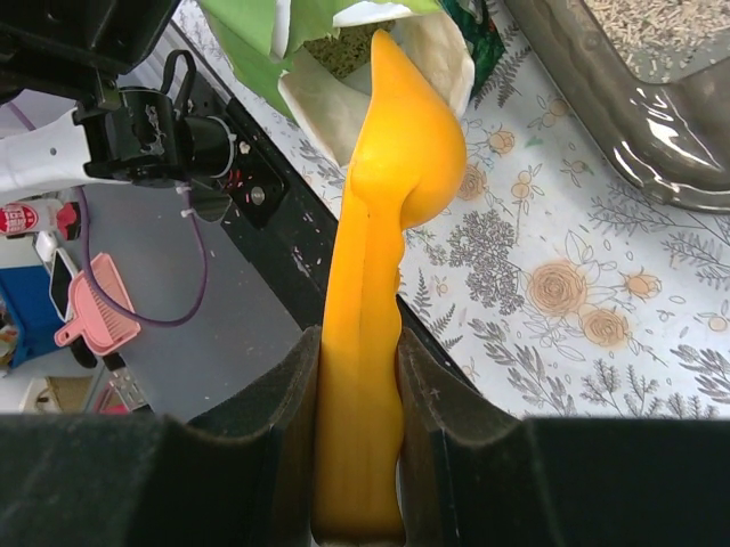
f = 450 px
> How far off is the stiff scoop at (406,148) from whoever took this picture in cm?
15.7
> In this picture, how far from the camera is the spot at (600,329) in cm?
31.8
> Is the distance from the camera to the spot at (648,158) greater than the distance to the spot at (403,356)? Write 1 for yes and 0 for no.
1
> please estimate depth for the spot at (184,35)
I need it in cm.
51.1
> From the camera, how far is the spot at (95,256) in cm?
73.5
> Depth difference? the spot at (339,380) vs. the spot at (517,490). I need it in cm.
7.7
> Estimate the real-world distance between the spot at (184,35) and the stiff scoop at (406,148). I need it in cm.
48.0
